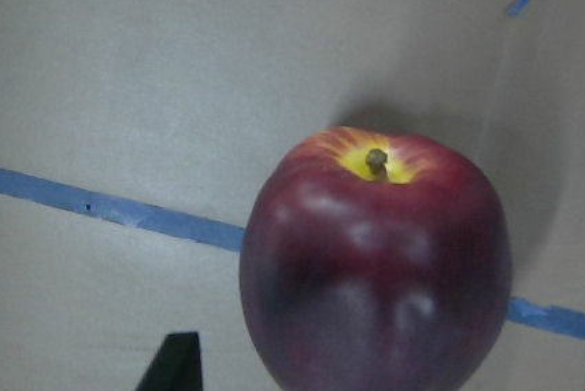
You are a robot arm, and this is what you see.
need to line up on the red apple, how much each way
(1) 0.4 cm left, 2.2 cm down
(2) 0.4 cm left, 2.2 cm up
(2)
